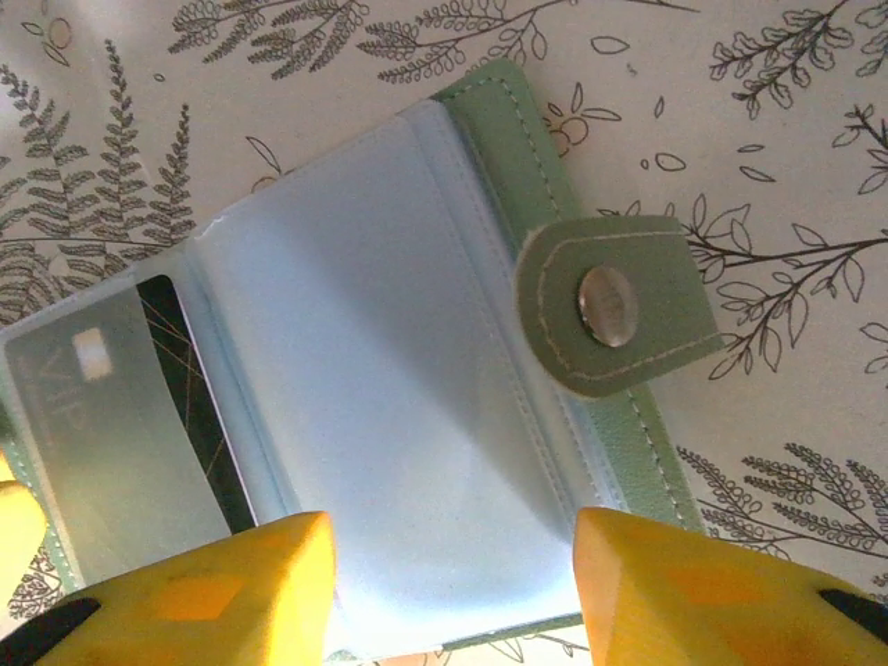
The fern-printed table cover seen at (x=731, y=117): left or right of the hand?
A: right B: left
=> A
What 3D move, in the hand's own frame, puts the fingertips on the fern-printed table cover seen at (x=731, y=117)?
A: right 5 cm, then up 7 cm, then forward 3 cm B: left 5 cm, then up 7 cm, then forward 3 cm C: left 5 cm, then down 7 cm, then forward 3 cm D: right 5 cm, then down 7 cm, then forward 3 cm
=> A
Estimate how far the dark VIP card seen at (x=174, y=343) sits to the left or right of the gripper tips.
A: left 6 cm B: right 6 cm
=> A
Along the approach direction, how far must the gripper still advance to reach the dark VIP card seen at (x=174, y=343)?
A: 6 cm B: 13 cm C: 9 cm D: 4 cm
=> D
